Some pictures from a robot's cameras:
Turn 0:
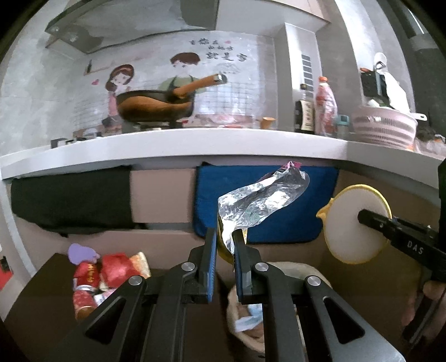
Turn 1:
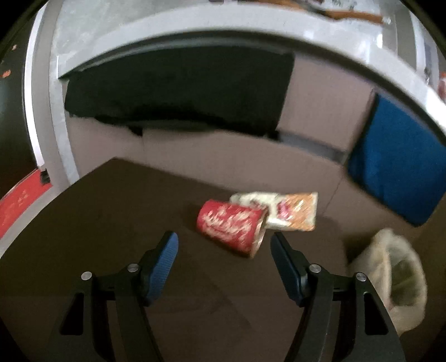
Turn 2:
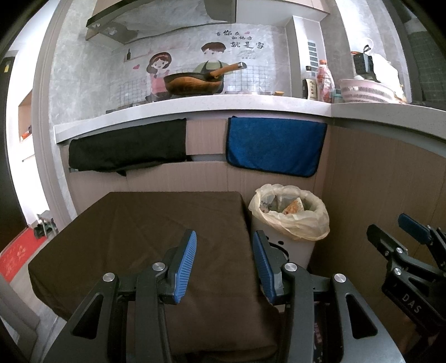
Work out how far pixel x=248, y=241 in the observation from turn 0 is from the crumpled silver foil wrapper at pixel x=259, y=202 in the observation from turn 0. about 32.8 cm
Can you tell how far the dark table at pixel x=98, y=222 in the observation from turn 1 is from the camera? about 22.6 cm
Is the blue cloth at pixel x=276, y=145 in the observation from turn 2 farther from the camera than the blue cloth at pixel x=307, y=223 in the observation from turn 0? yes
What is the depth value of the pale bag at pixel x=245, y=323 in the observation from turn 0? about 23.1 cm
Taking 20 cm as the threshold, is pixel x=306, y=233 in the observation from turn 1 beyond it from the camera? yes
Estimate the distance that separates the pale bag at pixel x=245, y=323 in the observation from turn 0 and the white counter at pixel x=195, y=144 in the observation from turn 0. about 35.0 cm
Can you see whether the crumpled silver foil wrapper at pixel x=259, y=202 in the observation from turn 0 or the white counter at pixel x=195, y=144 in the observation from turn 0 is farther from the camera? the white counter
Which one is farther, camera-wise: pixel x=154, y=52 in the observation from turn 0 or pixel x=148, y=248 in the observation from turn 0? pixel x=154, y=52 in the observation from turn 0
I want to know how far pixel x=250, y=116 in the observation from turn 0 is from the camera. about 88.5 cm
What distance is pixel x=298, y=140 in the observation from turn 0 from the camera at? about 34.4 cm
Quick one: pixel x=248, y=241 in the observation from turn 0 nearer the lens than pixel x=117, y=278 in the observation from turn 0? no
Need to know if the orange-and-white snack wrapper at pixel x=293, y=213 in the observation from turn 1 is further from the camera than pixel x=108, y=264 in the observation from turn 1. yes
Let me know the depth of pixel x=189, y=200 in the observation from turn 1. about 31.0 cm
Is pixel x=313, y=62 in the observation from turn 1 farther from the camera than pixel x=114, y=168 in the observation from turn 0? no
